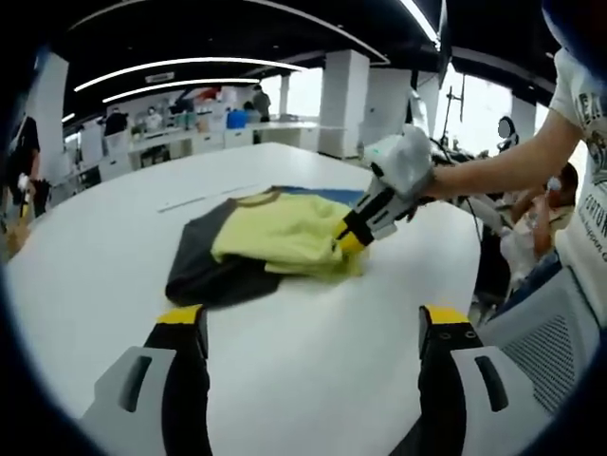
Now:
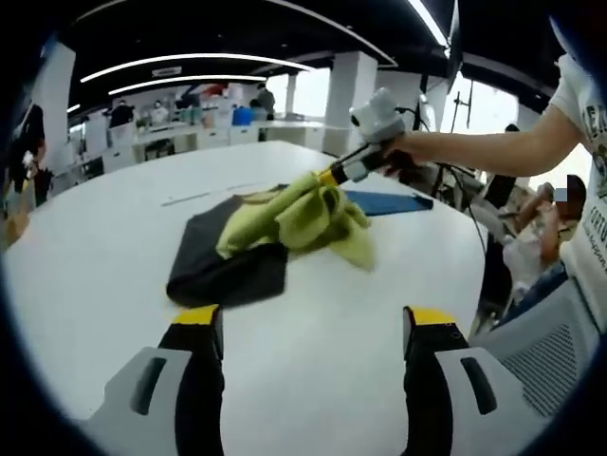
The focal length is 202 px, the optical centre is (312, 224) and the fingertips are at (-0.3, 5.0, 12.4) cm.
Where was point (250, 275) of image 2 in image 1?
[246, 276]
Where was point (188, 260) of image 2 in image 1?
[184, 264]
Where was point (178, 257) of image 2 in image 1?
[176, 261]
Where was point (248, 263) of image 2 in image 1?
[242, 265]
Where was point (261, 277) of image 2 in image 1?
[256, 278]
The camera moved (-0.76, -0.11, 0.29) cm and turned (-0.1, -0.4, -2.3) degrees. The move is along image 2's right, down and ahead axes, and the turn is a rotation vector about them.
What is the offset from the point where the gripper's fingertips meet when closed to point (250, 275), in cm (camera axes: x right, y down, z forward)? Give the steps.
Same point in image 1: (246, 276)
Lens distortion: small
Without the rotation = (246, 276) rotated by (0.1, 0.4, 2.3) degrees = (246, 273)
Disparity in x = 246 - 250 = -4 px, too small to triangulate
Depth by eye ≈ 24.4 cm
Right of the camera ≈ -7.9 cm
Down from the camera ≈ 6.5 cm
From the fingertips = (right, down, depth) - fingertips = (-7.9, 6.5, 24.4) - (-0.3, 5.0, 12.4) = (-7.6, 1.5, 12.0) cm
Between the fingers? no
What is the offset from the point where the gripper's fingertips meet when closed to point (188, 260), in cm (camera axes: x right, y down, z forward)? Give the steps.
Same point in image 1: (184, 264)
Lens distortion: too large to triangulate
Depth by eye ≈ 24.2 cm
Right of the camera ≈ -17.5 cm
Down from the camera ≈ 5.1 cm
From the fingertips = (right, down, depth) - fingertips = (-17.5, 5.1, 24.2) - (-0.3, 5.0, 12.4) = (-17.2, 0.1, 11.8) cm
Between the fingers? no
